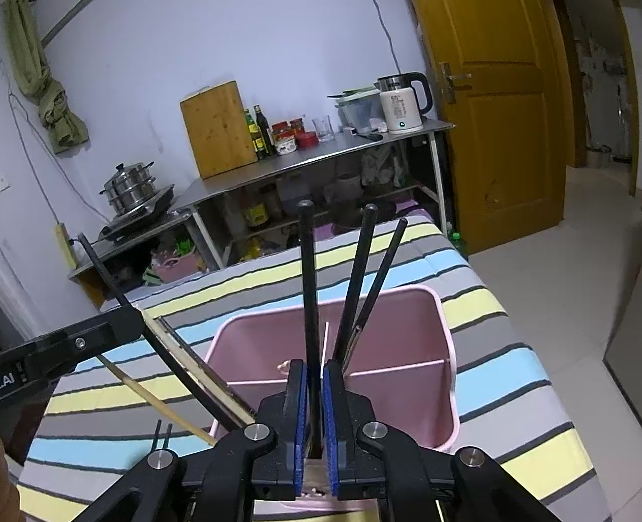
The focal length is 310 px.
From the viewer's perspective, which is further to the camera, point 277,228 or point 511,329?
point 277,228

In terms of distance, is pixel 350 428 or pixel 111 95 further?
pixel 111 95

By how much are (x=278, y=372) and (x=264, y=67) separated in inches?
60.49

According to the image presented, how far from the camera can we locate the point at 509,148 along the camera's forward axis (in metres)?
1.288

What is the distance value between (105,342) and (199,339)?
0.335 meters

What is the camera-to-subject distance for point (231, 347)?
0.697ft

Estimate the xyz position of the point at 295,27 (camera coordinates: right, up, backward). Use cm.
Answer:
(-11.6, 117.1, -123.9)

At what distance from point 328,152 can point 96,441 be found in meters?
1.142

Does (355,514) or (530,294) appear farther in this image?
(530,294)

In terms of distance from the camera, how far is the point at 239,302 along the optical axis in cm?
48.5

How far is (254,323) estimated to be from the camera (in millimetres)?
220

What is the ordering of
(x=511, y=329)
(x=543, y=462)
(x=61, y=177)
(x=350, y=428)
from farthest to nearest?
(x=61, y=177)
(x=511, y=329)
(x=543, y=462)
(x=350, y=428)

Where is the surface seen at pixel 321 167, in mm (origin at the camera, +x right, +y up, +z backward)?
(4, 472, -1536)

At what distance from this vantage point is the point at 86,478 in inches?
9.59

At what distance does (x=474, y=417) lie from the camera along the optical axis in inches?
8.88

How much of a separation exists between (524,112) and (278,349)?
165.5 cm

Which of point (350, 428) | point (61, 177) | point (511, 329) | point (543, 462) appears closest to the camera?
point (350, 428)

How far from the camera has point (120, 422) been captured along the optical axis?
322mm

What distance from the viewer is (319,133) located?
4.653ft

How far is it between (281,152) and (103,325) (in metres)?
1.384

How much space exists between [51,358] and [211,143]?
1549 mm

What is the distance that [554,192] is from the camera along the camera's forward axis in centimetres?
145.0

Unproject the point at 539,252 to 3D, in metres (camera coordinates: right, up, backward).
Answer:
(1.202, 0.079, -1.418)
